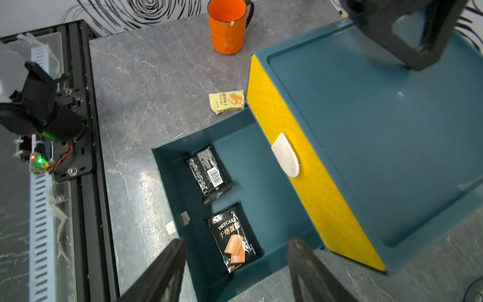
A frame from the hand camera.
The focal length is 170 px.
fingertip distance (the orange mug at (227, 25)): 41 centimetres.
fingertips to the pale yellow cookie packet at (227, 101): Left: 2 centimetres / up: 1 centimetre / forward: 32 centimetres.
